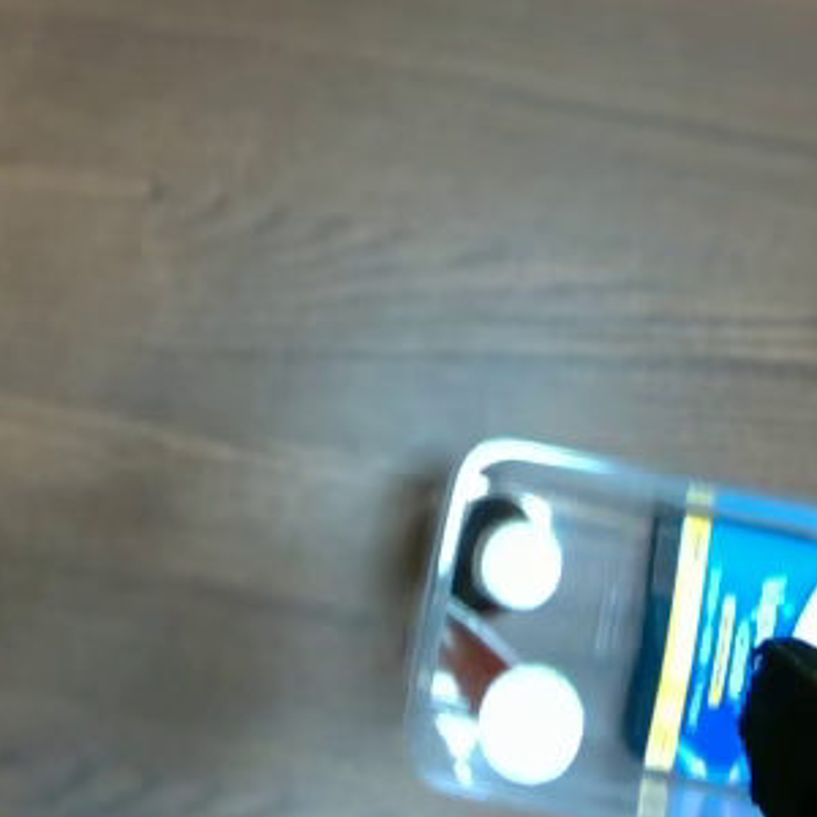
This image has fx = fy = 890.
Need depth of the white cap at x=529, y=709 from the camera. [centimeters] 28.9
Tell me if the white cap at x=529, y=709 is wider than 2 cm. Yes
